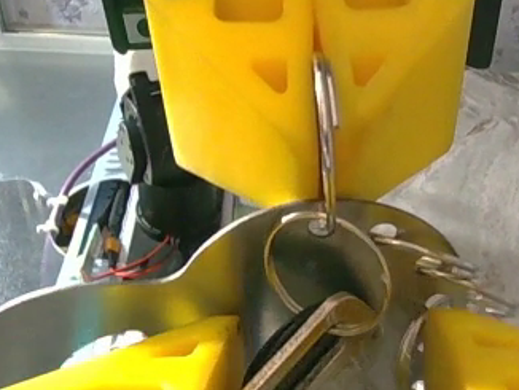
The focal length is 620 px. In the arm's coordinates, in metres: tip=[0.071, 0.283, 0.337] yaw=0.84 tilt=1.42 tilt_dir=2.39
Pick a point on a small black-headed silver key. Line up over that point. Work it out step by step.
Small black-headed silver key: pixel (295, 355)
Where the gripper would land: (335, 342)
Offset right in the picture ≈ -0.007 m
Offset up in the picture ≈ -0.009 m
Picture right, in the arm's axes = (cos(yaw), sin(yaw)) = (cos(0.84), sin(0.84)) = (0.667, 0.745)
Picture up, in the arm's axes = (-sin(yaw), cos(yaw)) = (-0.745, 0.667)
Move = offset right × picture right + offset up × picture up = -0.007 × (0.667, 0.745) + (-0.009) × (-0.745, 0.667) = (0.002, -0.011) m
Target = tip + move = (0.071, 0.283) + (0.002, -0.011) = (0.073, 0.272) m
Length of the move = √(0.002² + (-0.011)²) = 0.011 m
Already lined up (within 0.02 m)? 0.011 < 0.02, so yes
